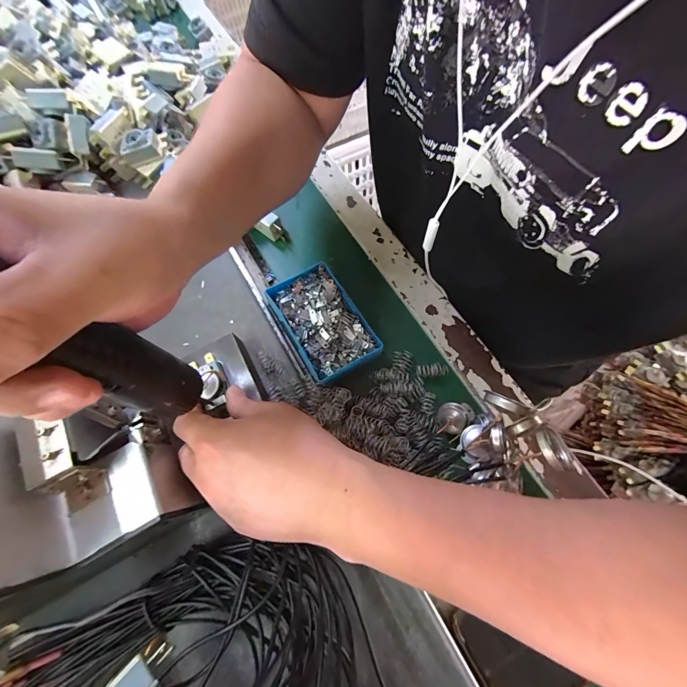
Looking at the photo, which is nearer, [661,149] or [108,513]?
[661,149]

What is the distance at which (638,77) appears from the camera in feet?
0.472

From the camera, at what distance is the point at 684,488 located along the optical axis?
0.504m

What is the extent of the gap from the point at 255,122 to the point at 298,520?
0.845 feet

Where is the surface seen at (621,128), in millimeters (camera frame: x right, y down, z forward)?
(130, -101, 156)

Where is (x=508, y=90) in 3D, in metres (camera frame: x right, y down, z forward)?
(0.097, -0.148, 0.195)

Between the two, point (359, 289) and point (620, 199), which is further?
point (359, 289)

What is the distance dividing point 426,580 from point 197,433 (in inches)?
5.74

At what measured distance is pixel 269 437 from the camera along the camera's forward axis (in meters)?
0.191

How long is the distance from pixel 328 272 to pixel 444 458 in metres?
0.207

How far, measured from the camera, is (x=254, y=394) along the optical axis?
268 mm

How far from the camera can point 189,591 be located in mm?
230

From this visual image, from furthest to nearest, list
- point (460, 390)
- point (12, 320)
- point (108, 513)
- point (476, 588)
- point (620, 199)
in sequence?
point (460, 390)
point (108, 513)
point (620, 199)
point (476, 588)
point (12, 320)

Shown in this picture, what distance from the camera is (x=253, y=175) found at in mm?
219

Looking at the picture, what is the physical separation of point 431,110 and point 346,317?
0.178 meters

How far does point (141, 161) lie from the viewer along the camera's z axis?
1.170 feet

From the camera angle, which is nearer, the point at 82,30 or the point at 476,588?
the point at 476,588

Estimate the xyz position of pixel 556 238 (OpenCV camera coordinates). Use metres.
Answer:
(0.137, -0.068, 0.214)

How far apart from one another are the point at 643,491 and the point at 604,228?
48.2 cm

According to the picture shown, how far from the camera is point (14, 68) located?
0.354 m

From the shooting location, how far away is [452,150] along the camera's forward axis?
0.810 feet

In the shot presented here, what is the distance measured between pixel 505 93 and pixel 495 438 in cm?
20.9

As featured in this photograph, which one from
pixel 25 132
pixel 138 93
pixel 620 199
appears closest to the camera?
pixel 620 199
